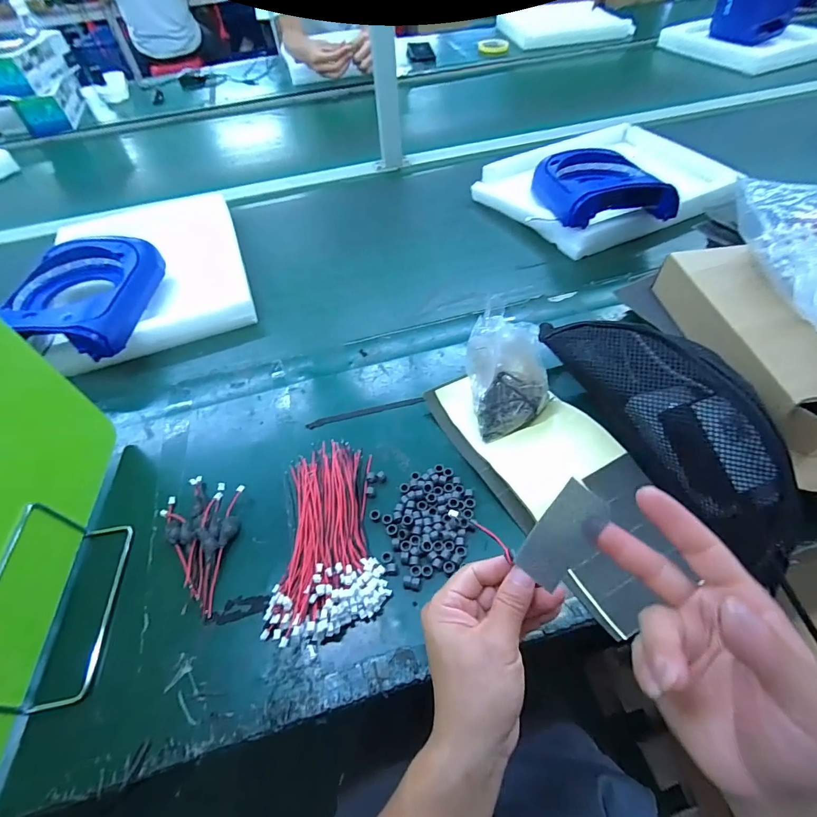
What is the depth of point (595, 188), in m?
0.641
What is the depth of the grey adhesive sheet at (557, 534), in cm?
23.4
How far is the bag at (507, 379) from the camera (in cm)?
44.7
